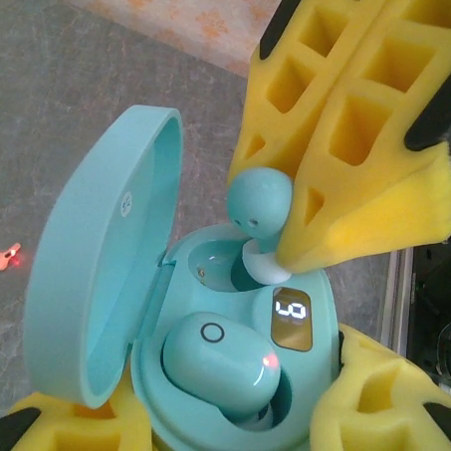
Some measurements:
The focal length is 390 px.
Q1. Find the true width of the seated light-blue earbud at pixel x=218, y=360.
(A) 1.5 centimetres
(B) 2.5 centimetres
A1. A

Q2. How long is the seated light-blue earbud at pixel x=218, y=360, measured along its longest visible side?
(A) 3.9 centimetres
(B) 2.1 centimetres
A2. B

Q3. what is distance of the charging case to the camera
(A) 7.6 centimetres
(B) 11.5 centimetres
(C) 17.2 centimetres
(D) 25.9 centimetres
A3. A

